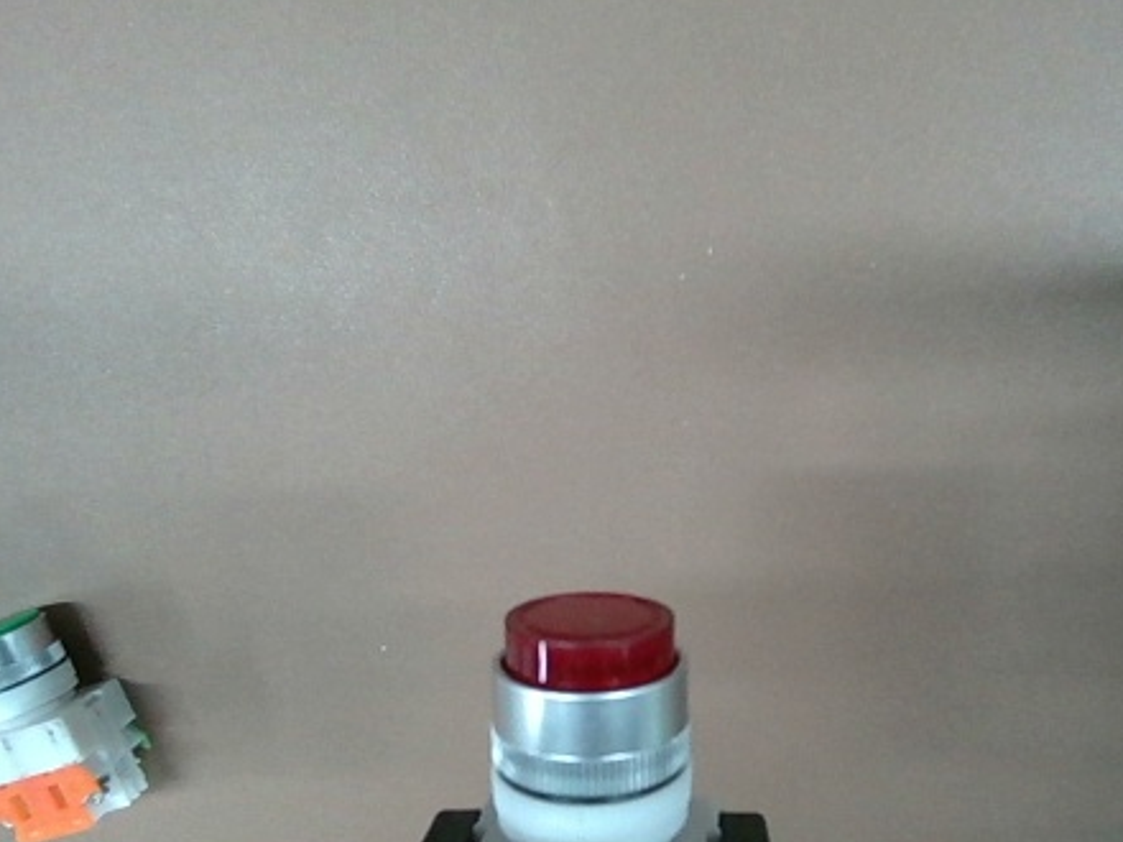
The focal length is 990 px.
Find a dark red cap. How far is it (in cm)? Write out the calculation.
Location: (567, 644)
Edge pixels: (506, 641), (675, 641)
Apparent span = 675 - 506 = 169 px
Physical span ≈ 2.2 cm
Distance from the camera = focal length × physical span / apparent span = 990 × 2.2 / 169 = 12.9 cm
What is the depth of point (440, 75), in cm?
25.3
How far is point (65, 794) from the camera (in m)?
0.279
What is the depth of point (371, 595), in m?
0.290
